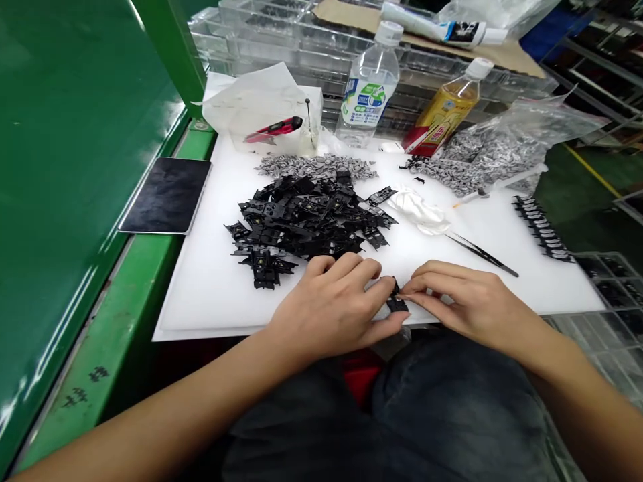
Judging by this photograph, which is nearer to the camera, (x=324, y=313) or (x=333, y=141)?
(x=324, y=313)

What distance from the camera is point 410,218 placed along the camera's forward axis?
0.317 metres

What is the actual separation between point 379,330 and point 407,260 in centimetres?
13.3

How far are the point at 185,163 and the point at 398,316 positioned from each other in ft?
1.310

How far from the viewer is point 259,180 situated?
322 millimetres

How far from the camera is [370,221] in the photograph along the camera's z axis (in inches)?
11.38

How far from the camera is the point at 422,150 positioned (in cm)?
40.6

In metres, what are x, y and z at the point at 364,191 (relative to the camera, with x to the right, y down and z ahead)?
(0.069, -0.103, 0.335)

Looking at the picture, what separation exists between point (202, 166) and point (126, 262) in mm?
198

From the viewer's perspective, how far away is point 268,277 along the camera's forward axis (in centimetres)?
23.5

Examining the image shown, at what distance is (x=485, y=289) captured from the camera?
6.70 inches

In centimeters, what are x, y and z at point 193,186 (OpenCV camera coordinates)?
(-17.7, -10.0, 31.3)

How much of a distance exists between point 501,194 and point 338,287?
0.411m

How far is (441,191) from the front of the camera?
0.364m

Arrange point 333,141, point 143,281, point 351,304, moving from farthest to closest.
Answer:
1. point 333,141
2. point 143,281
3. point 351,304

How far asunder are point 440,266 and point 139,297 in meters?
0.320

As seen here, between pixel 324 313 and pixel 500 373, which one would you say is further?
pixel 500 373

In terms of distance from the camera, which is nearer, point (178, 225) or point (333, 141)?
point (178, 225)

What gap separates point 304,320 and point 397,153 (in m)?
0.414

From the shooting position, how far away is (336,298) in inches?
7.46

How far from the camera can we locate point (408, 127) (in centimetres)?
42.6

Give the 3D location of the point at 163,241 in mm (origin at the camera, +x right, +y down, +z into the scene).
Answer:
(-192, 0, 276)

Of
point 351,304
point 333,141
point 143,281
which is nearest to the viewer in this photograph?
point 351,304
